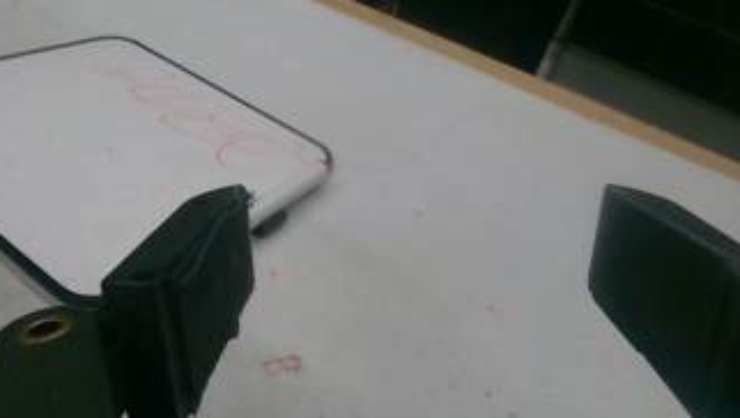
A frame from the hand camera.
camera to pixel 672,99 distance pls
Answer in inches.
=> 59.6 inches
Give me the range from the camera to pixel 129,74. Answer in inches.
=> 12.7 inches
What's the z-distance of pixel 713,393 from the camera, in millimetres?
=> 70 millimetres
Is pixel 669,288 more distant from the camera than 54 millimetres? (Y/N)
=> Y
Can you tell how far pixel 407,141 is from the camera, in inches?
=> 13.2 inches
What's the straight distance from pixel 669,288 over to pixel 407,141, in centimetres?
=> 26.3 centimetres
